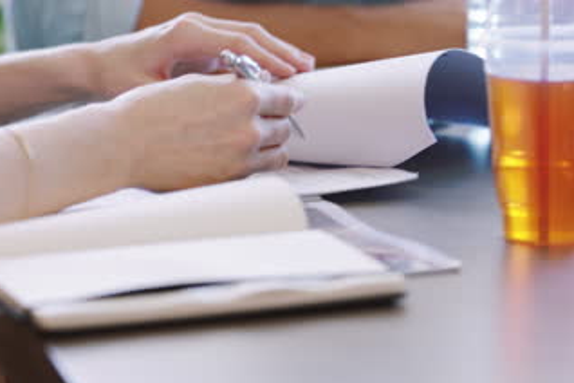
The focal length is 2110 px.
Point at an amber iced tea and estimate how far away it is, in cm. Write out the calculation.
Pixel: (549, 156)
Edge pixels: (547, 82), (549, 244)
Span in pixels = √((549 − 547)² + (244 − 82)²) = 162 px
Actual span ≈ 9.5 cm
Distance = focal length × actual span / span in pixels = 2110 × 9.5 / 162 = 123.7 cm
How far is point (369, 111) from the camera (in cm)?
143.3
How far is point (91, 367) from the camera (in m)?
1.04
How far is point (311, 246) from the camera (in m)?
1.18
